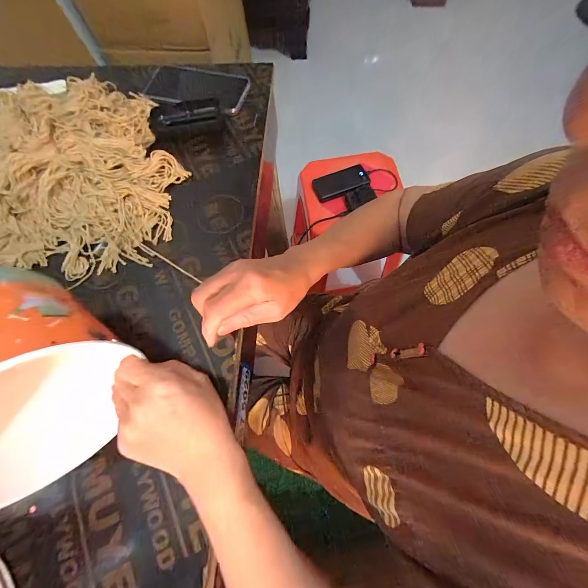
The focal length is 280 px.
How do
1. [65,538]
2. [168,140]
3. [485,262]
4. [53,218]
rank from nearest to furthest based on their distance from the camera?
[485,262], [65,538], [53,218], [168,140]

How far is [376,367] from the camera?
0.891ft

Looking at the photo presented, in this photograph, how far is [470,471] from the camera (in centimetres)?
15.5

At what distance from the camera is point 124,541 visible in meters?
0.256

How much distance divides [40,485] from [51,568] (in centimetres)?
8.0

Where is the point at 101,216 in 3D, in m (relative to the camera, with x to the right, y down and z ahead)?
(-0.239, -0.097, 0.342)

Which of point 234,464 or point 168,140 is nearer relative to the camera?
point 234,464

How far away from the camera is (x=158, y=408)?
0.222 meters

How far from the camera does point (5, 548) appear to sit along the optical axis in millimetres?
258

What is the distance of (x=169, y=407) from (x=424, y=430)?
194 mm

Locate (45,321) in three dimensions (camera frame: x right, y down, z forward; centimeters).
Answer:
(-18.8, 2.1, 20.9)

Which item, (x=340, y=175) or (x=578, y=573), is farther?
(x=340, y=175)

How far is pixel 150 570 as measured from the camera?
0.248 metres

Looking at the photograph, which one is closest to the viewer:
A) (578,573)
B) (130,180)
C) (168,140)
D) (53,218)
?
(578,573)

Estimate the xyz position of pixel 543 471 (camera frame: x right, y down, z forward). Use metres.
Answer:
(0.118, 0.084, 0.130)

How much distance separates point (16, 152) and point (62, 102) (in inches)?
4.23

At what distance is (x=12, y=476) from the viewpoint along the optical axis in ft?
0.768

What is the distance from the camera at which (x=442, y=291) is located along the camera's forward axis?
0.234 meters

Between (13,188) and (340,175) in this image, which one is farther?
(340,175)

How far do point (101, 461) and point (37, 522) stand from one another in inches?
2.86

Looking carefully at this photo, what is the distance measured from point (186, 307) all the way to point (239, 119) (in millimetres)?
316

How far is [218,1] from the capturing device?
3.798 feet

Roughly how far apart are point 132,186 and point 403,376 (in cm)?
39.9
